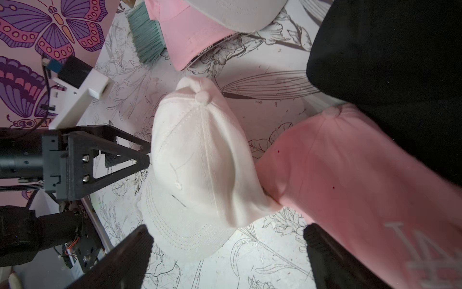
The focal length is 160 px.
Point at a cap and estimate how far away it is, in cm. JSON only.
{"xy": [204, 197], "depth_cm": 13.1}
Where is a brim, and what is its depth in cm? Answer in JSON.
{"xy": [188, 237], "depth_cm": 24.4}
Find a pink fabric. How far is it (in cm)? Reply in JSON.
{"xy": [334, 170], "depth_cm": 15.8}
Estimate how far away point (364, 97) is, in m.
0.146
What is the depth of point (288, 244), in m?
0.182
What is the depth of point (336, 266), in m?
0.070
